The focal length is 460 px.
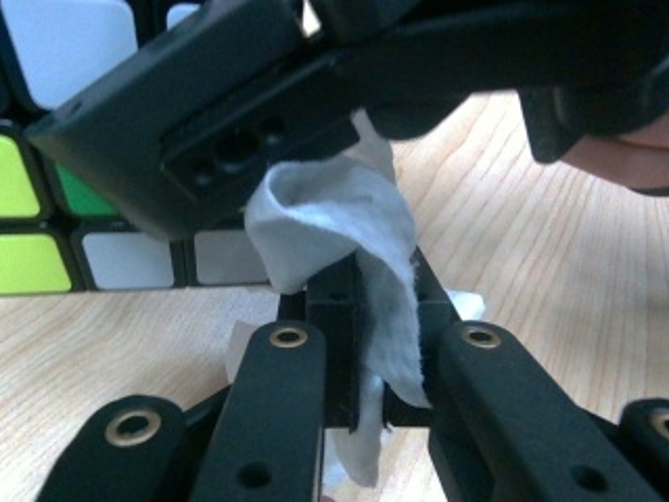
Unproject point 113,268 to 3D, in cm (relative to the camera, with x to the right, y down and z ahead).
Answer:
(-3.4, 0.3, 6.9)

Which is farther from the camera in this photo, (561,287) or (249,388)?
(561,287)

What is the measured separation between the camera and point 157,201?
0.052 meters

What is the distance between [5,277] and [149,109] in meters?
0.042

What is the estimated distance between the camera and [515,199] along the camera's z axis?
21.7 centimetres

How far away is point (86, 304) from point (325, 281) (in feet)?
0.359

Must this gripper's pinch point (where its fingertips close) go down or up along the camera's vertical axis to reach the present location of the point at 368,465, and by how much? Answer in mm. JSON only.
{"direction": "down", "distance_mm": 42}

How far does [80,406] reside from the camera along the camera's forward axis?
0.139 metres

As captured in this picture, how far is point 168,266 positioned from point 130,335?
9.9 cm

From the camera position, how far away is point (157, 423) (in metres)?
0.067

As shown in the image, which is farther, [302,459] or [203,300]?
[203,300]

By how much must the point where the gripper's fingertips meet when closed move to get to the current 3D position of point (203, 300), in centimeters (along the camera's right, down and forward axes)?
(-5.4, 1.1, 5.4)

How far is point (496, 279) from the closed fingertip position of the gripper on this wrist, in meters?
0.094

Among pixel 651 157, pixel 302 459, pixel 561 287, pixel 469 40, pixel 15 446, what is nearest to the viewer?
pixel 469 40

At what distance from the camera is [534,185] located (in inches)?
8.86

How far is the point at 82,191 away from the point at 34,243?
0.043 feet

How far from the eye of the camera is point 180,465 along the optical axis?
0.213ft

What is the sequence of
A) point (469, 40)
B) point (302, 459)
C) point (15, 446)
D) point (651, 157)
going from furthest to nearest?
point (15, 446) > point (651, 157) > point (302, 459) > point (469, 40)

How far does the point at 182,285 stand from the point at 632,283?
187 mm

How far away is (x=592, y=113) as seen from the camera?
0.037 meters

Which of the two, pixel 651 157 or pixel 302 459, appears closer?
pixel 302 459

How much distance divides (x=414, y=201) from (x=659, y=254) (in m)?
0.108

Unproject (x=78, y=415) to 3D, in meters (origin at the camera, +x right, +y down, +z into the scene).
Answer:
(-0.080, 0.051, 0.137)

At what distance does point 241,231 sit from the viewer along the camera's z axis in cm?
6.9

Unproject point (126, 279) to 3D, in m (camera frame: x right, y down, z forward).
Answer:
(-0.033, 0.005, 0.071)

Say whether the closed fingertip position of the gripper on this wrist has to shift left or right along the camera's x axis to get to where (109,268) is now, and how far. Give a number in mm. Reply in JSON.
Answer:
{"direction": "left", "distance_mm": 40}

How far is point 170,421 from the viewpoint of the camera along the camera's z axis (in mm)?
67
